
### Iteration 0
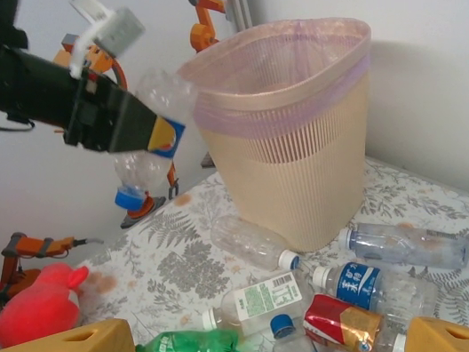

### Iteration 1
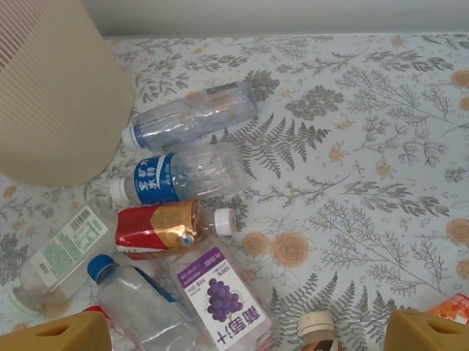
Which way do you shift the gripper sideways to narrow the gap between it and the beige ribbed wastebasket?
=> left
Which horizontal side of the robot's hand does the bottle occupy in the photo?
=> left
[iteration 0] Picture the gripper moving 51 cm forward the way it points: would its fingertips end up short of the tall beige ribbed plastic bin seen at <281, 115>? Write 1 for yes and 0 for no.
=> 0
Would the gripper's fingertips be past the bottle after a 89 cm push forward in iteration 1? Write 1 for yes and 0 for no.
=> 1
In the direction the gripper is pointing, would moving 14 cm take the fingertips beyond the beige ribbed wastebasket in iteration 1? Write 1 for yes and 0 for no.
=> 0
